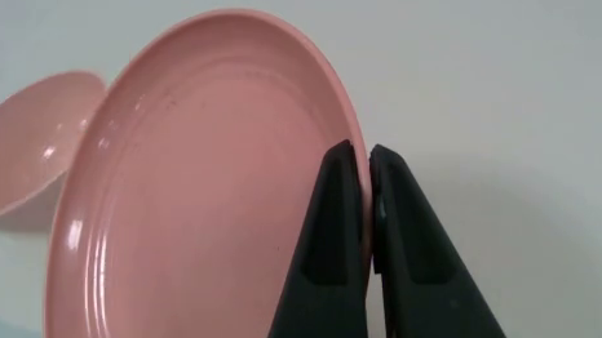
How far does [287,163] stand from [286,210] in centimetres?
1.6

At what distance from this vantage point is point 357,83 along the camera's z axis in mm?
345

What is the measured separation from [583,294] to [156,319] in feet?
0.661

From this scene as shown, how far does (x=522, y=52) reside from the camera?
0.303 meters

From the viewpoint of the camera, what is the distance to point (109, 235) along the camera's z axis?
19.0 cm

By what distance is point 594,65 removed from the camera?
0.275 metres

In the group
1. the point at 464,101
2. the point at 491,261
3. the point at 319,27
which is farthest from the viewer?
the point at 319,27

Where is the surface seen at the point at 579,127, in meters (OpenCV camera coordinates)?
(0.176, -0.027, 0.253)

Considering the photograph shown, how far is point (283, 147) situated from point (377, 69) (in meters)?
0.223

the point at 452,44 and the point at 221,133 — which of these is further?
the point at 452,44

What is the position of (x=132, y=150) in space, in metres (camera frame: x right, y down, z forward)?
(-0.073, -0.008, 0.189)

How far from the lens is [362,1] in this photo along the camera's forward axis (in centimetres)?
40.6

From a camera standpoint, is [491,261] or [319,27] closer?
[491,261]

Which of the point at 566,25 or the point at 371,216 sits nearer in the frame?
the point at 371,216

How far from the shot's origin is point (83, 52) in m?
0.539

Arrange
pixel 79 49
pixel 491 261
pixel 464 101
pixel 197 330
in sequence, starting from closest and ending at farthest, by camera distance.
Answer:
pixel 197 330 → pixel 491 261 → pixel 464 101 → pixel 79 49

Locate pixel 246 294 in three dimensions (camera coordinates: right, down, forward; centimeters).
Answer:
(-1.9, 4.3, 14.5)

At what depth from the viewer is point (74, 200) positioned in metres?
0.192

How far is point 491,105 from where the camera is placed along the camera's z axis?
0.938 ft

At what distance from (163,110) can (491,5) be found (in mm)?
294

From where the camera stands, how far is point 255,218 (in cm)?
14.9

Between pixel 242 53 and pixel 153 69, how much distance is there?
0.043 m
